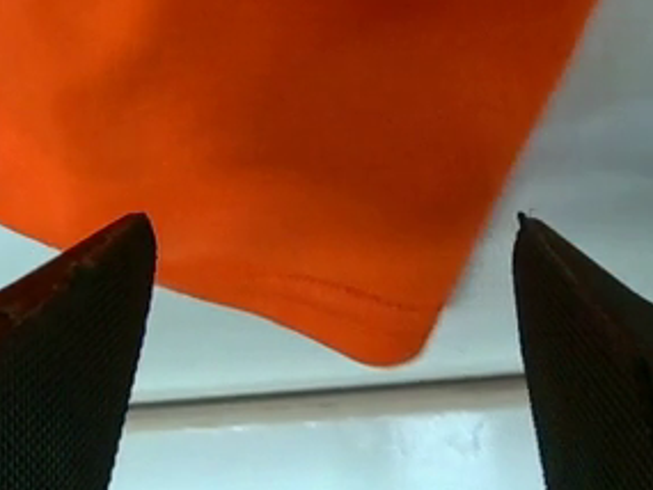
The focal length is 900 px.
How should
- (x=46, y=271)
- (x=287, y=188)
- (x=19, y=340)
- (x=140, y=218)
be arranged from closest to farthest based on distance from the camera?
1. (x=19, y=340)
2. (x=46, y=271)
3. (x=140, y=218)
4. (x=287, y=188)

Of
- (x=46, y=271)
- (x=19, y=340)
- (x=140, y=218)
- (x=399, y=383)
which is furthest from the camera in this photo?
(x=399, y=383)

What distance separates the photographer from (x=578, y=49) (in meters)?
0.145

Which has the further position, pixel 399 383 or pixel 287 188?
pixel 399 383

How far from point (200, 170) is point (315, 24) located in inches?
1.67

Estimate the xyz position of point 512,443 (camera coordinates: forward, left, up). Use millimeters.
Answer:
(229, -46, -48)

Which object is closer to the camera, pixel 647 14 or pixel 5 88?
pixel 647 14

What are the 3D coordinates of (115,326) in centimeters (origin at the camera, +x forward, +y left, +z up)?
(13.3, 3.0, -1.1)

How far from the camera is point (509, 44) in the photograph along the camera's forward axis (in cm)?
14.2

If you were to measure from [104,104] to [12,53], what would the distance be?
18mm

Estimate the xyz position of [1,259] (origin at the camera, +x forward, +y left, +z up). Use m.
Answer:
(0.220, 0.077, -0.003)

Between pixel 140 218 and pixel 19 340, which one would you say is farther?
pixel 140 218

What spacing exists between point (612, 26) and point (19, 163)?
0.378ft

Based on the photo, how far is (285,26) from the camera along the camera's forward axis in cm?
14.6

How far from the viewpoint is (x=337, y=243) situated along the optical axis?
0.600 feet

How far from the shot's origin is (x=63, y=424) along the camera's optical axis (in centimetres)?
11.3

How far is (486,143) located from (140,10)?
6.4cm

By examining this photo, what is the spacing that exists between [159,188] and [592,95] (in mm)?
85

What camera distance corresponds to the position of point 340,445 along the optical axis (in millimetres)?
245

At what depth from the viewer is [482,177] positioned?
16.6cm

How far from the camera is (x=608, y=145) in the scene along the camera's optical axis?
0.159m

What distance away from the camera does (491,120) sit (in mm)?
155
